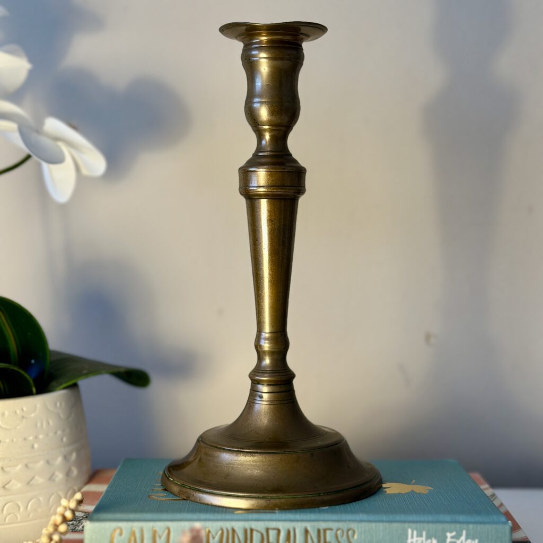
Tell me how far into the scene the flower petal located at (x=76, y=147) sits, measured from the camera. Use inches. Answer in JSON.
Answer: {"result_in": 24.4}
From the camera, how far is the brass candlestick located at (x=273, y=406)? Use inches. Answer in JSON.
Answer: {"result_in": 21.1}
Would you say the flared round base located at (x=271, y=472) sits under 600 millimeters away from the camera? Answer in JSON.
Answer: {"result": true}
